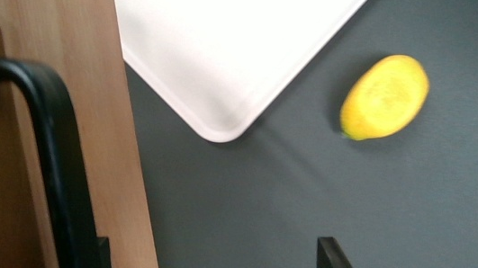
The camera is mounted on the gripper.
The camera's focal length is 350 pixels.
**Question:** To pick up the yellow lemon, how wide is it across? No need to be exact.
**Answer:** That'd be about 55 millimeters.

**Question:** Tell me the distance from the viewpoint to the yellow lemon. No need to be exact.
**Answer:** Estimated at 289 millimeters.

